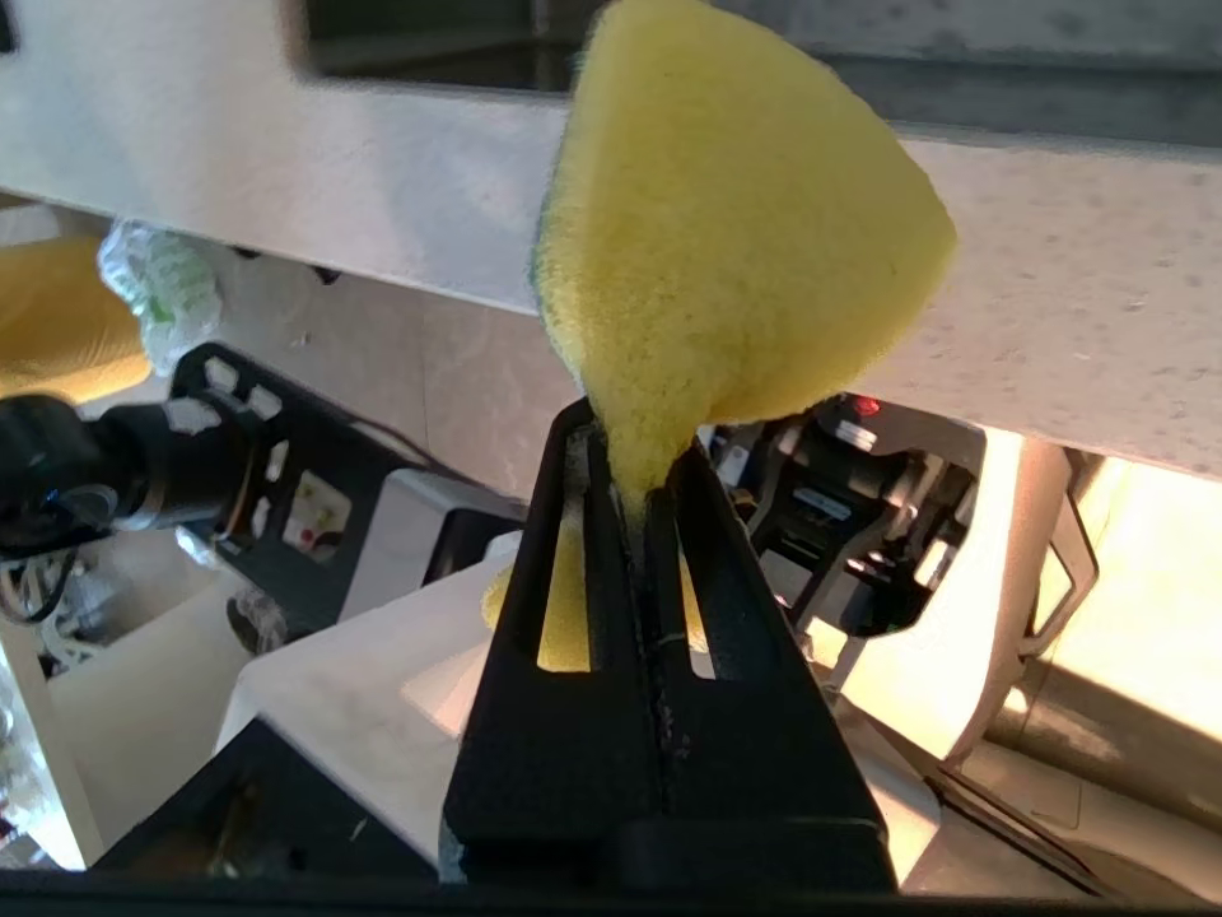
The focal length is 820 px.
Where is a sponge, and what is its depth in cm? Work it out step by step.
Position in the image: (730, 229)
Edge pixels: (546, 329), (858, 97)
Span in the image = sqrt((858 - 546)**2 + (329 - 97)**2) = 389 px
Real span ~ 6.0 cm
Depth = focal length * real span / span in the image = 820 * 6.0 / 389 = 12.6 cm
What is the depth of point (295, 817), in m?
0.260
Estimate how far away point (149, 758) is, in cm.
163.1
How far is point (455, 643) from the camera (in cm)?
35.7
